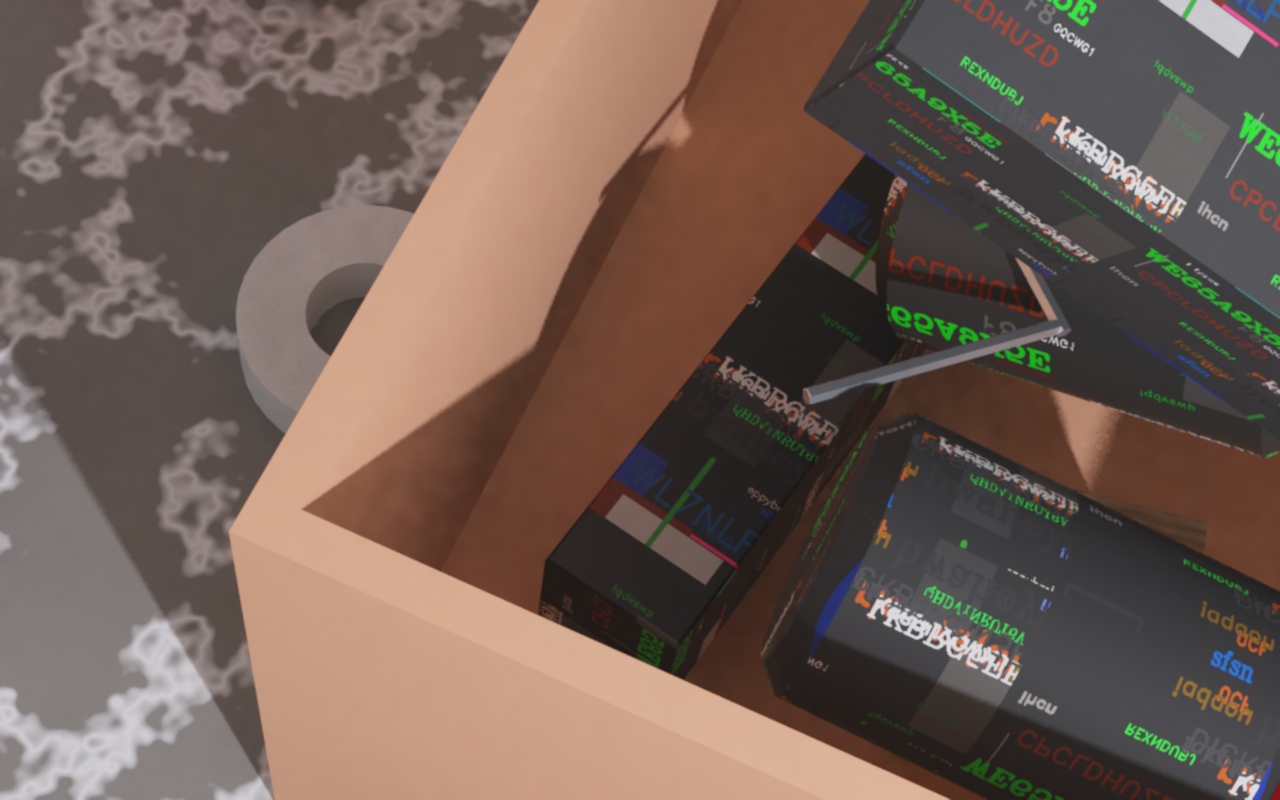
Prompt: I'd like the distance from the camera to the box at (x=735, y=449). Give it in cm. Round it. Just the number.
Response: 58

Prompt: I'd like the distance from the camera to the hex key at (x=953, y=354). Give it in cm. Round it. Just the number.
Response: 52

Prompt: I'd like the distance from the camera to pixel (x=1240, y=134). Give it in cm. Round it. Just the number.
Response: 45

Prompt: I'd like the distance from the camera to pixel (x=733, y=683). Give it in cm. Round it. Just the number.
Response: 61

